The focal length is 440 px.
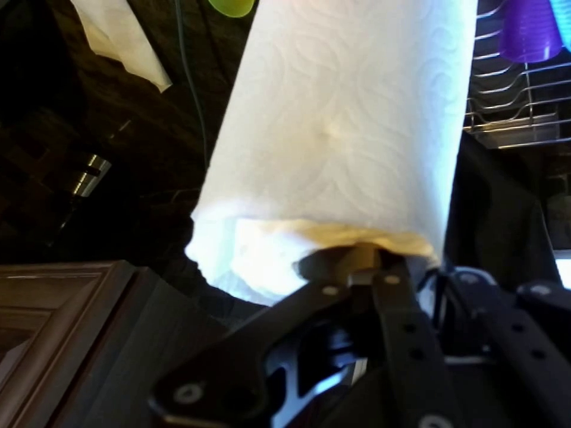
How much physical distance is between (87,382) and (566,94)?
27.55 inches

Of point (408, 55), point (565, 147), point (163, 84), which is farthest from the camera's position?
point (163, 84)

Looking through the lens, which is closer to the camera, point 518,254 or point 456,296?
point 456,296

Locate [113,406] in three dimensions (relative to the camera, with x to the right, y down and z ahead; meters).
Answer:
(-0.149, 0.168, 0.396)

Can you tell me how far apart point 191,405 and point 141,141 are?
3.704ft

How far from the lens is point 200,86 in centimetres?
90.4

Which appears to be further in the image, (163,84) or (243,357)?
(163,84)

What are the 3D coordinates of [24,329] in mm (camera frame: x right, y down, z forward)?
(-247, 110, 438)

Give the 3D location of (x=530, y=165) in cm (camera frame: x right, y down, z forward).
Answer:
(38.3, -7.6, 65.4)

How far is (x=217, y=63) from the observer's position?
0.840 m

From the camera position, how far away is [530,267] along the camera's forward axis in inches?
20.72

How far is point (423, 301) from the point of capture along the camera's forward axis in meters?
0.139

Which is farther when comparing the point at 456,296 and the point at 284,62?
the point at 284,62

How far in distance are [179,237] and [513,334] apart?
3.545 ft

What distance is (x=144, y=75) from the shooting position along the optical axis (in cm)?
90.0

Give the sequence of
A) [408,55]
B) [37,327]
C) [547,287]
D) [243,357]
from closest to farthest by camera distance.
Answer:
[243,357] < [547,287] < [408,55] < [37,327]

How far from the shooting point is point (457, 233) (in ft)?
2.057

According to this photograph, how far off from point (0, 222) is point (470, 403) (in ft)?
4.419

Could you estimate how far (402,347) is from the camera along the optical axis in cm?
8.9

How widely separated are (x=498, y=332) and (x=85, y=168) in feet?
4.116

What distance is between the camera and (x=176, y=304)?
46.6 centimetres

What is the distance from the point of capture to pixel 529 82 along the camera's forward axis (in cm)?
61.9

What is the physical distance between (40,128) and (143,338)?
1.018 metres
